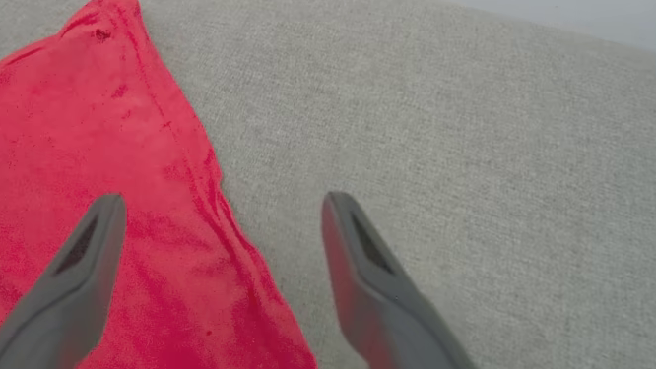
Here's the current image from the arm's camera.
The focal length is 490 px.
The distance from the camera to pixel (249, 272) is 0.227 metres.
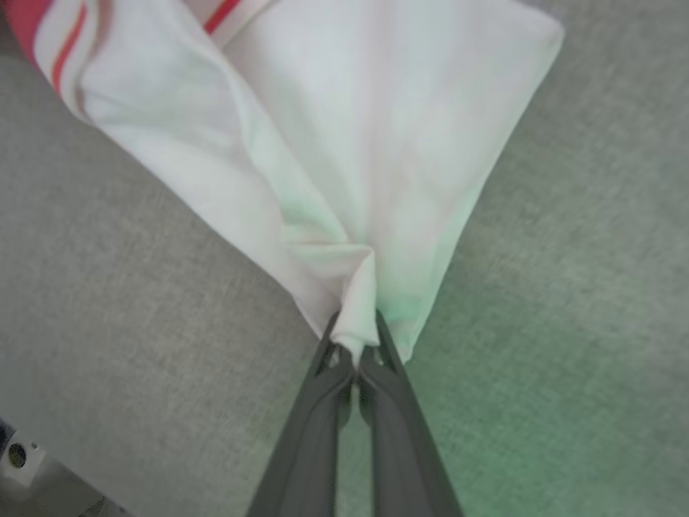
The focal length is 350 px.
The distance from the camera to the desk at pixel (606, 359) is 0.091 metres.
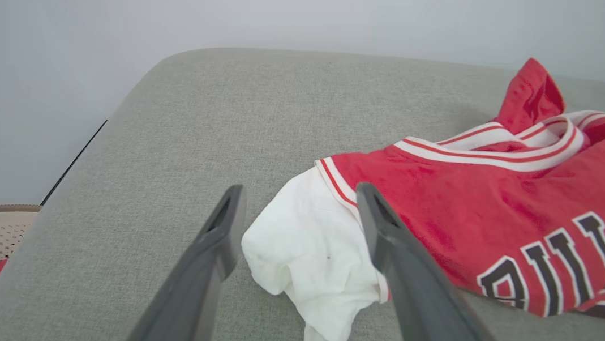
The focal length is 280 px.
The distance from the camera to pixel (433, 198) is 0.203 metres.
